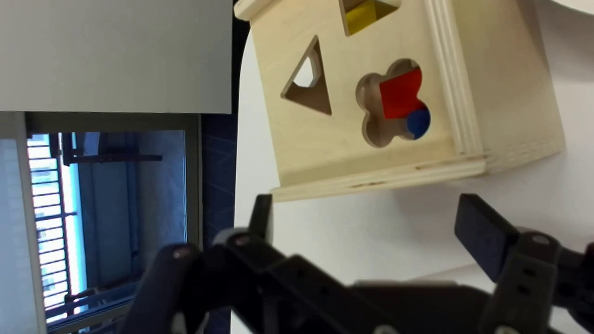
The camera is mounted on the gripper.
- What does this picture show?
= A black gripper is over a white table with a wooden shape-sorter box that has colored pieces inside, and a window is visible in the background.
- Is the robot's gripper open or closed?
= Open
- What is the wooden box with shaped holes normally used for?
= It is a toy for children to practice matching blocks to holes of the same shape.
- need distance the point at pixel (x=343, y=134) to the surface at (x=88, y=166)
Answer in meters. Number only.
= 3.03
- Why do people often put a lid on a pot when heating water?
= The lid keeps heat in, so the water boils sooner.
